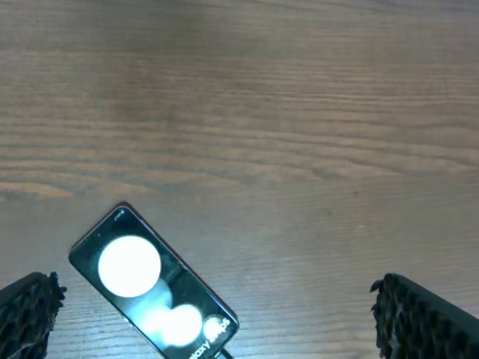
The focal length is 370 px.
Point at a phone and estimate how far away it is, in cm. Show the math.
Position in the image: (121, 256)
Edge pixels: (126, 320), (185, 262)
Span in the image = √((185 - 126)² + (320 - 262)²) = 83 px
Physical span ≈ 7.3 cm
Depth = focal length × physical span / span in the image = 370 × 7.3 / 83 = 32.5 cm
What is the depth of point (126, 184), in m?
0.35
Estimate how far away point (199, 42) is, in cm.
38.0
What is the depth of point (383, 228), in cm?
39.2
